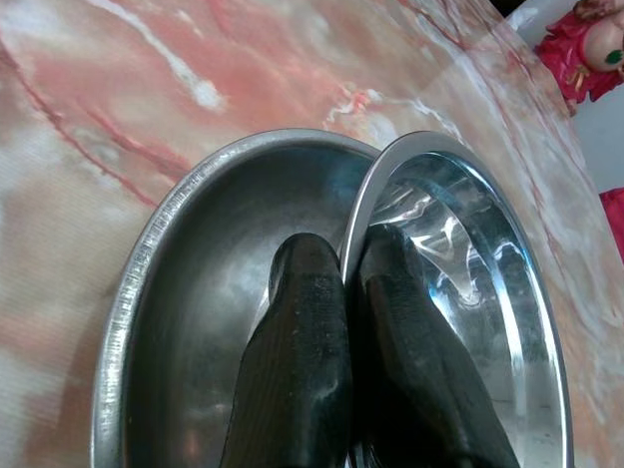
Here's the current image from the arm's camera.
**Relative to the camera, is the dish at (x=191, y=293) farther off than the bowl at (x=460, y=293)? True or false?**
false

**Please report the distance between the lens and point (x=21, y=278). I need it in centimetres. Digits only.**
11.3

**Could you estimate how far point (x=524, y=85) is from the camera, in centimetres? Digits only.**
57.9

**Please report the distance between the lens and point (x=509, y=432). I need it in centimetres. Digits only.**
17.7

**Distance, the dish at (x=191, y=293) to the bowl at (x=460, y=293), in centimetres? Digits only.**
12.4

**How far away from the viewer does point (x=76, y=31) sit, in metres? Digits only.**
0.159

